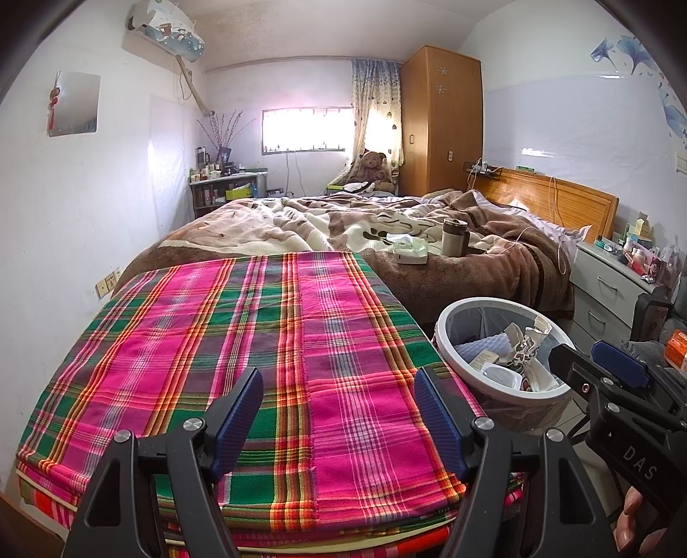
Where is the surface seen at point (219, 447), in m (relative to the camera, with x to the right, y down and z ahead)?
(-0.035, 0.042, 0.062)

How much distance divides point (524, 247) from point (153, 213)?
2256mm

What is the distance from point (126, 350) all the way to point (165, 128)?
2.177 meters

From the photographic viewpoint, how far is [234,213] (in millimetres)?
1213

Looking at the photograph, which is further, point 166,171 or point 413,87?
point 413,87

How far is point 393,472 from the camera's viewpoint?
0.577ft

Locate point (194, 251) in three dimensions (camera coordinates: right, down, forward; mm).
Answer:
(-445, -152, 707)

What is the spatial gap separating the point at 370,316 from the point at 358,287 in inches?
3.52

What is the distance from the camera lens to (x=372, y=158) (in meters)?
2.410

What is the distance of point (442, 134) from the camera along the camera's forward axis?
175.5cm

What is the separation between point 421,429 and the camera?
210 mm

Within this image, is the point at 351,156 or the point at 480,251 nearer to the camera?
the point at 480,251

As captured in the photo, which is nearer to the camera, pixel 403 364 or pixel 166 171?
pixel 403 364

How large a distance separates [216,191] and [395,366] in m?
2.633

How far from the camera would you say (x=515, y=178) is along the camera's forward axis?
1403 mm

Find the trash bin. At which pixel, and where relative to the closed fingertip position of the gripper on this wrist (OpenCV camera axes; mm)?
(451, 318), offset (177, -9, 268)

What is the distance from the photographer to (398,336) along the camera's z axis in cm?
33.8

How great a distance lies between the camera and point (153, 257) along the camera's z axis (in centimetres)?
67.8
